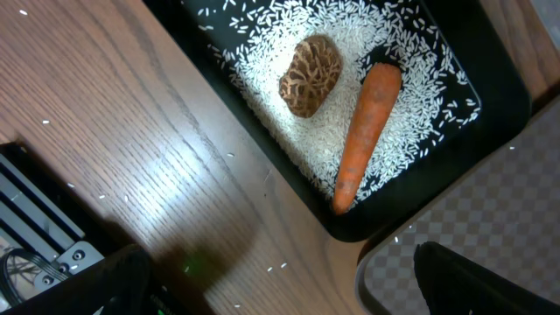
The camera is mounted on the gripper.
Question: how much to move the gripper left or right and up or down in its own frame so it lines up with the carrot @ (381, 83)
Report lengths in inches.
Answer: To center the carrot @ (381, 83) on the tool axis, the gripper moves 3.1 inches to the right and 1.1 inches up.

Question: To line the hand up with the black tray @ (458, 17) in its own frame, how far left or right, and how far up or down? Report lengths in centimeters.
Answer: Move 13.7 centimeters to the right and 7.5 centimeters up.

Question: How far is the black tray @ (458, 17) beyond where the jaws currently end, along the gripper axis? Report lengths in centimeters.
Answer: It's 17.4 centimeters.

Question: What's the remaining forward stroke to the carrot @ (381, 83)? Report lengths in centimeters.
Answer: About 15.3 centimeters.

